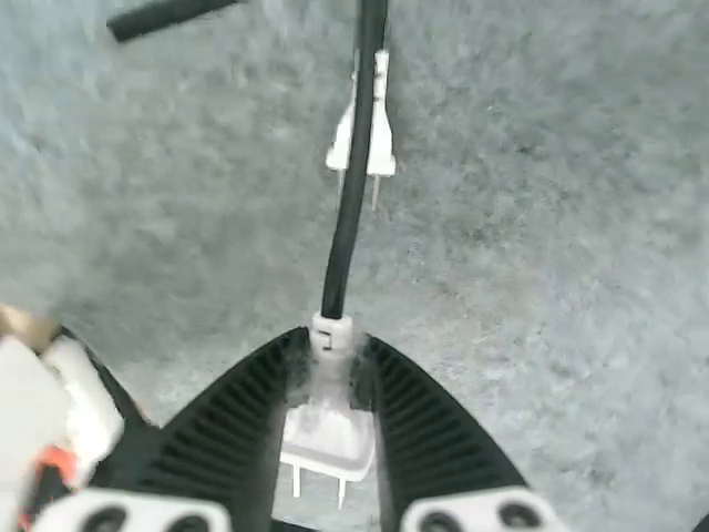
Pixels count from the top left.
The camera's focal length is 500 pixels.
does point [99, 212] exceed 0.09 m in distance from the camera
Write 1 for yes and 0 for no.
1

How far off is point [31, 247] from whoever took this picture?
I'd estimate 21.6 cm.

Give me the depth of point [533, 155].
Maybe 18.3 cm.

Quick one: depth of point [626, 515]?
I'd estimate 25.7 cm.

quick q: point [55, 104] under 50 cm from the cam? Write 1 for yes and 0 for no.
1

